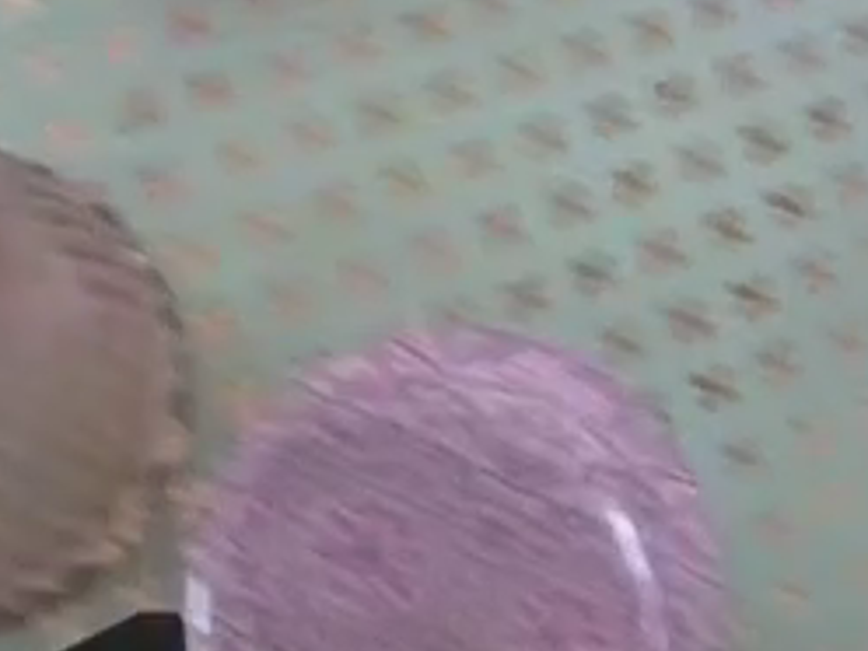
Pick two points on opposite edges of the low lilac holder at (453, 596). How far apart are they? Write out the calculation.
True span: about 6.0 cm
Opposite edges: (187, 602), (722, 602)
Apparent span = 722 - 187 = 535 px
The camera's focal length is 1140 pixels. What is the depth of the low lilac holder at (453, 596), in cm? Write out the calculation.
Depth = focal length * true span / apparent span = 1140 * 6.0 / 535 = 12.8 cm
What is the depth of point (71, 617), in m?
0.18
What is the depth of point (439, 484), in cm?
12.6
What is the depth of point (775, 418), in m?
0.20
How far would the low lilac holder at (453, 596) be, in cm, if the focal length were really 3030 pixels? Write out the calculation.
Depth = focal length * true span / apparent span = 3030 * 6.0 / 535 = 34.0 cm
